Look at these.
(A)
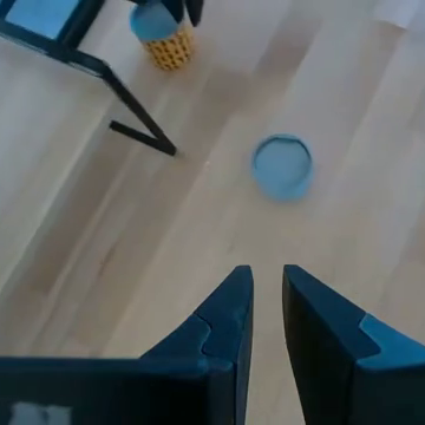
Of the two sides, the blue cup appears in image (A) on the right.
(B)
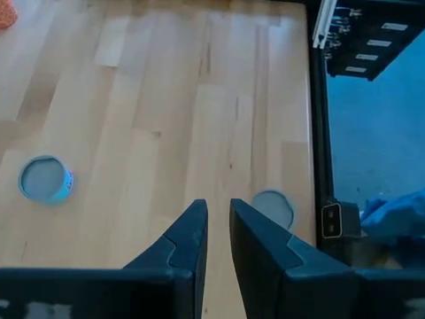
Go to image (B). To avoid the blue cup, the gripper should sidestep right.
